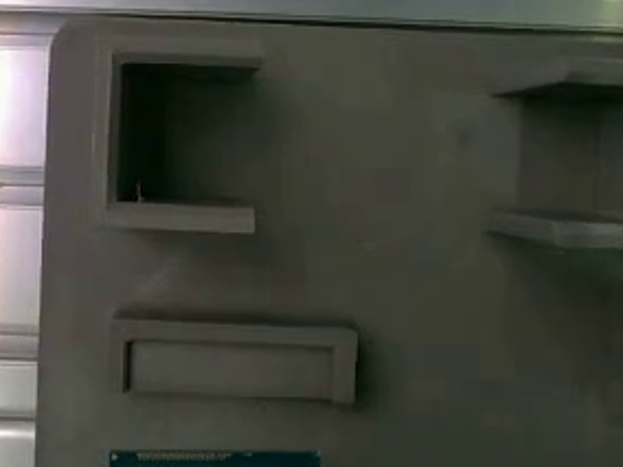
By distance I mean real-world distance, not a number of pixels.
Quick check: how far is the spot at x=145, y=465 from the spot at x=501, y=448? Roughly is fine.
approx. 11 cm
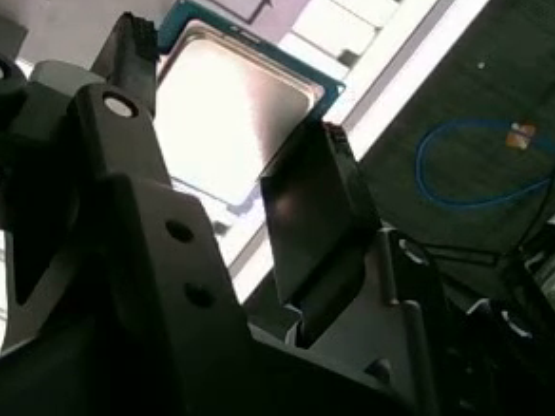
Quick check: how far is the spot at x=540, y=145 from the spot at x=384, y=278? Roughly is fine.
approx. 140 cm
